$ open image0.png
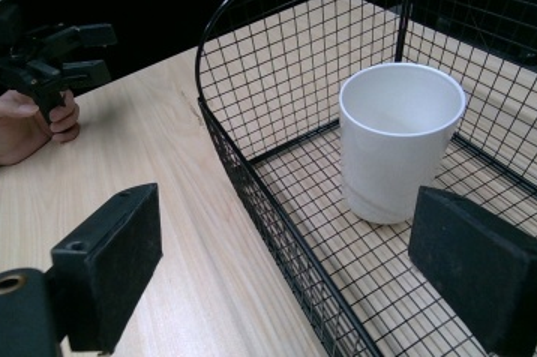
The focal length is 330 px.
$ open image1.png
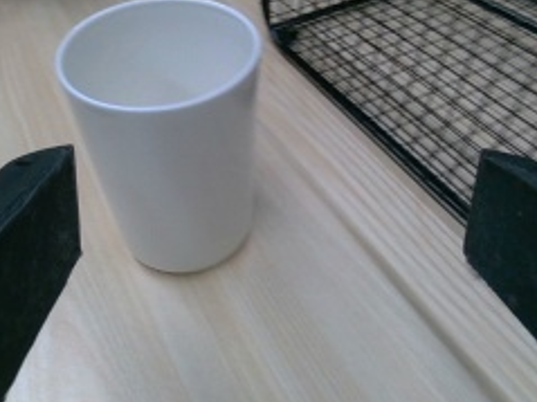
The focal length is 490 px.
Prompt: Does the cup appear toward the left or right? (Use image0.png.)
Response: right

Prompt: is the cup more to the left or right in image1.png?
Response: left

